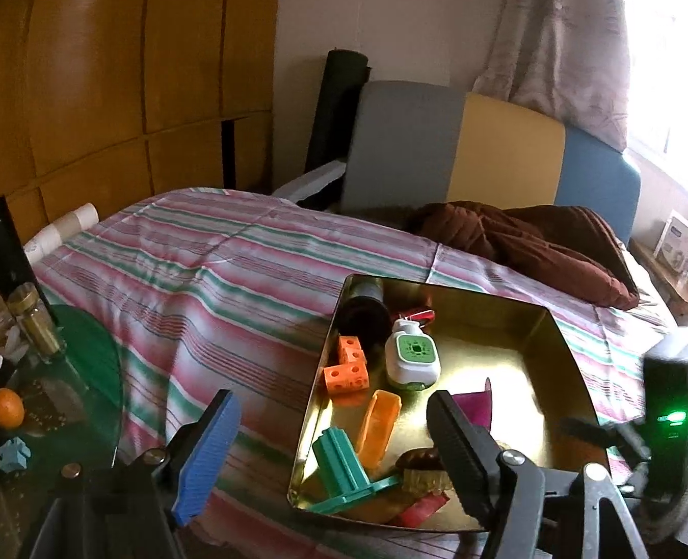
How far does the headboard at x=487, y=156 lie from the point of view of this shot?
The headboard at x=487, y=156 sits about 93.2 centimeters away.
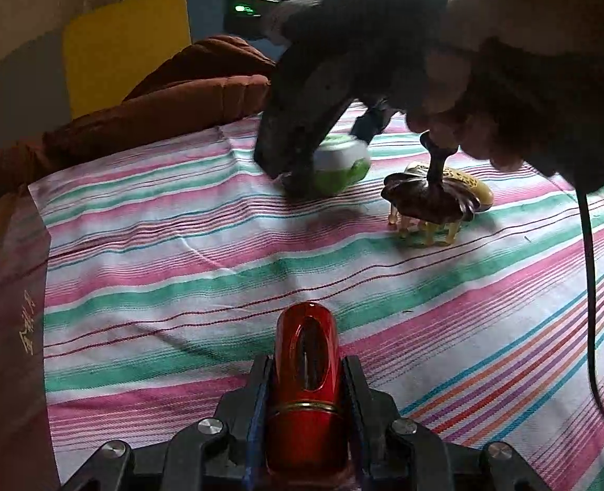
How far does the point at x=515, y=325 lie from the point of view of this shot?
The point at x=515, y=325 sits about 13.7 centimeters away.
